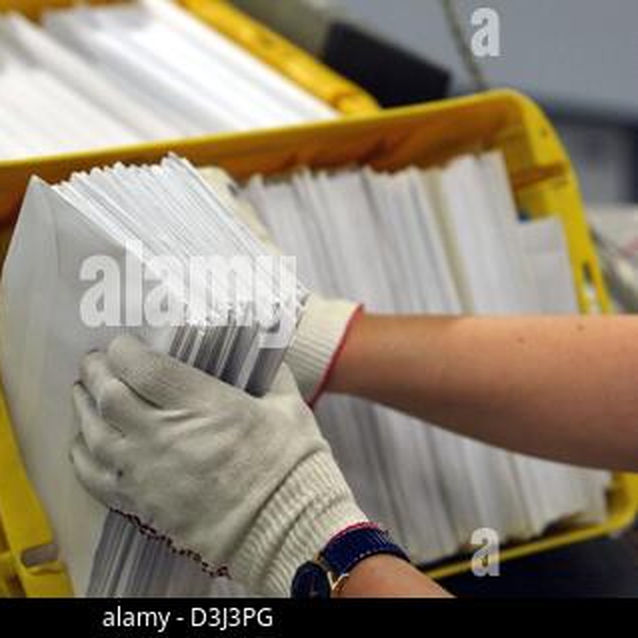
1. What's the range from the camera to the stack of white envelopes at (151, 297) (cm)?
Looks like 106.0 centimeters.
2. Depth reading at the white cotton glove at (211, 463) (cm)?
Somewhere near 106.8 centimeters.
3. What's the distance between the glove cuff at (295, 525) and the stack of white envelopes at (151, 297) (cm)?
14.8 centimeters
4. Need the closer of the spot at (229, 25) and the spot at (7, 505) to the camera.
The spot at (7, 505), I think.
